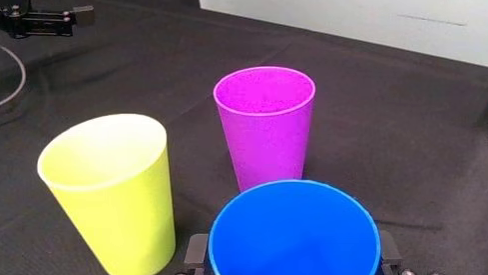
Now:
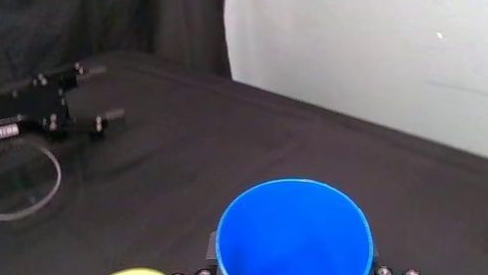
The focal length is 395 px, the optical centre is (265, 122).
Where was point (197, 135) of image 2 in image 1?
[169, 51]
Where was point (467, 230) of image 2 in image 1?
[444, 114]
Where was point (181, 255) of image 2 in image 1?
hidden
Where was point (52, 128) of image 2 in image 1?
[14, 16]
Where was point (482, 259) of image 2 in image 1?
[460, 134]
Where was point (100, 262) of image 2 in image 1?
hidden
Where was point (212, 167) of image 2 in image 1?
[187, 75]
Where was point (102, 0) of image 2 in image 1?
out of view
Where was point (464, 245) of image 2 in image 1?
[442, 125]
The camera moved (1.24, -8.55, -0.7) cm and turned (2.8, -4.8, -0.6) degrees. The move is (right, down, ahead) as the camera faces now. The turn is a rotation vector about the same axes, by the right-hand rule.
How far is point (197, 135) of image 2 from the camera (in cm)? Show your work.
Same point in image 1: (169, 51)
Lens distortion: small
Corrected for the turn = (169, 51) rotated by (-2.8, 4.8, 0.6) degrees = (205, 71)
Parallax in y = 71 - 135 = -64 px
Pixels from centre = 71 - 122 = -51 px
Depth = (focal length * move down - pixels from centre * move ahead) / parallax = (395 * (-8.55) - (-51) * (-0.7)) / (-64) = (-3377.25 - 35.7) / (-64) = -3412.95 / (-64) = 53.3 cm
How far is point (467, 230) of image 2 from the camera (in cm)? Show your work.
Same point in image 1: (444, 114)
Lens distortion: small
Corrected for the turn = (444, 114) rotated by (-2.8, 4.8, 0.6) degrees = (486, 136)
Parallax in y = 136 - 230 = -94 px
Pixels from centre = 136 - 122 = 14 px
Depth = (focal length * move down - pixels from centre * move ahead) / parallax = (395 * (-8.55) - 14 * (-0.7)) / (-94) = (-3377.25 - (-9.8)) / (-94) = -3367.45 / (-94) = 35.8 cm
